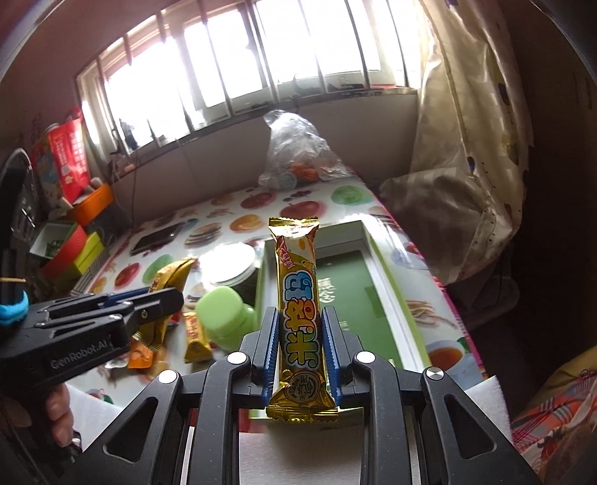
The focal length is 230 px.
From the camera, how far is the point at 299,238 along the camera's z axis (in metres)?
0.146

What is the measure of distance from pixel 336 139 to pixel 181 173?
0.502 metres

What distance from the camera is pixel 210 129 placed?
0.589 metres

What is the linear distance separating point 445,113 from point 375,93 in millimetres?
220

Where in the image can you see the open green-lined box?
(350, 276)

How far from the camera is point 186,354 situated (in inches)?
9.15

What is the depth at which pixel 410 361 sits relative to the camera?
179mm

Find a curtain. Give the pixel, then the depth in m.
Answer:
[466,149], 0.388 m

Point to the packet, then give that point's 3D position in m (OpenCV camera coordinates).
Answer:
(169, 278), at (-0.095, 0.018, 0.151)

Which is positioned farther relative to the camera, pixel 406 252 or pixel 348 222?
pixel 348 222

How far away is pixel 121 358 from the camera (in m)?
0.241

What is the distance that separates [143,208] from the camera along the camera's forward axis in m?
0.683

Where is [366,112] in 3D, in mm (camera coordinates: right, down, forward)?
(205, -421, 570)

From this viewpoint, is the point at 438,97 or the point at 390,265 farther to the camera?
the point at 438,97

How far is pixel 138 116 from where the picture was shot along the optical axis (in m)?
0.554

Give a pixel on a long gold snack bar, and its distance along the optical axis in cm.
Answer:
[296, 268], 13.2 cm

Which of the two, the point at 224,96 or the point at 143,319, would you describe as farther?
the point at 224,96

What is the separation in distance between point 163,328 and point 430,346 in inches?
9.19

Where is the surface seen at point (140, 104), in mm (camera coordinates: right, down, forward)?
(-543, -518, 525)

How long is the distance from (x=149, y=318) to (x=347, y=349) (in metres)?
0.119

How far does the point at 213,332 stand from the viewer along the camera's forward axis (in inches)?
7.82
